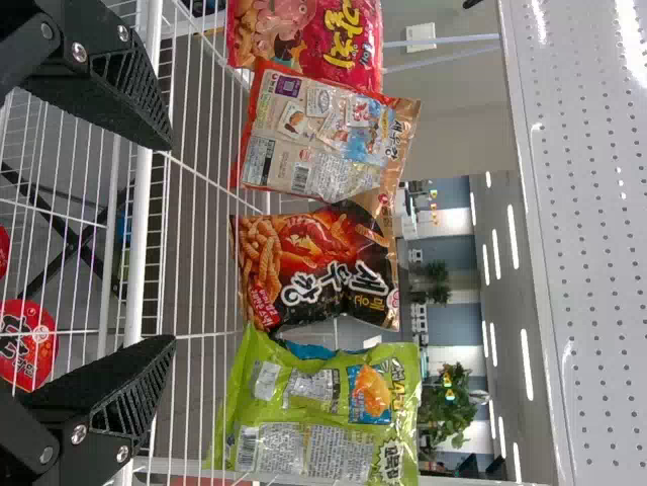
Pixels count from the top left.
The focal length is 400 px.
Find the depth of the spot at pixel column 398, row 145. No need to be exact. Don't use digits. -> Fifty-one centimetres
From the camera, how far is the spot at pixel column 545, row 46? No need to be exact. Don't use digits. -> Fifty-one centimetres
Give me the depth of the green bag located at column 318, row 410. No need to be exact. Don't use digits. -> Forty-five centimetres
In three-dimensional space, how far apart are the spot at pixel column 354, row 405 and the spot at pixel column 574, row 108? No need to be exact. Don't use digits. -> Forty-five centimetres
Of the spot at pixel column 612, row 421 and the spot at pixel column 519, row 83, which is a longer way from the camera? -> The spot at pixel column 519, row 83
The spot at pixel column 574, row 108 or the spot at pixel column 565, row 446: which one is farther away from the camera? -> The spot at pixel column 574, row 108
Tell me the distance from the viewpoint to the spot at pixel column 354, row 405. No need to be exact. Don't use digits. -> Forty-five centimetres
